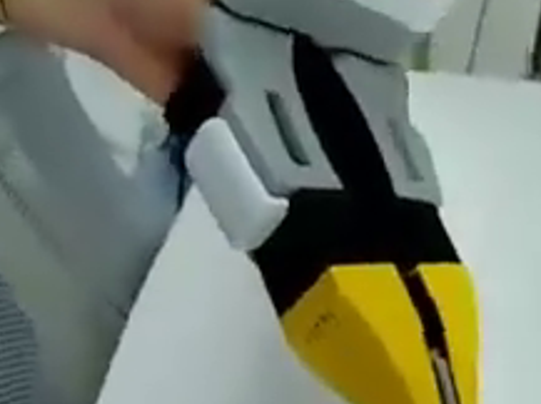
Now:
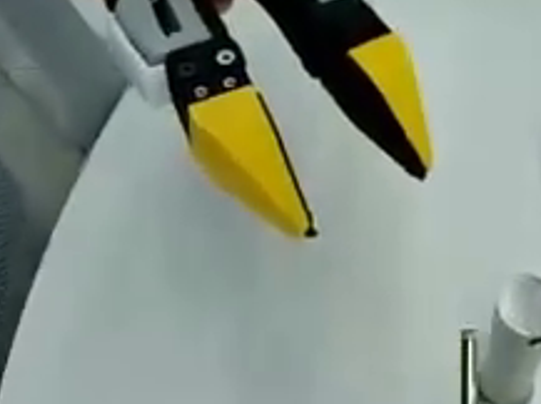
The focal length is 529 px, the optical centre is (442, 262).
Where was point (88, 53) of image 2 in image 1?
[115, 191]
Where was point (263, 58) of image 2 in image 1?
hidden
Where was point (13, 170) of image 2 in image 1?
[34, 325]
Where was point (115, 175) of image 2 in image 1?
[160, 361]
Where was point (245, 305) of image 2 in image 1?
out of view
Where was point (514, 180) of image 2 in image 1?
out of view
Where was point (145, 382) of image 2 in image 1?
out of view
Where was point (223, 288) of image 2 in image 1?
out of view
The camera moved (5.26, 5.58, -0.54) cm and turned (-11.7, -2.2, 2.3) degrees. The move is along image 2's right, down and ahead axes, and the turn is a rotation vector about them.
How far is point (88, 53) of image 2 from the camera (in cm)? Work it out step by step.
Same point in image 1: (115, 191)
Lens distortion: too large to triangulate
Depth by eye ≈ 29.6 cm
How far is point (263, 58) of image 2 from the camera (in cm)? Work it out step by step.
Same point in image 1: hidden, so can't triangulate
Depth by eye ≈ 32.4 cm
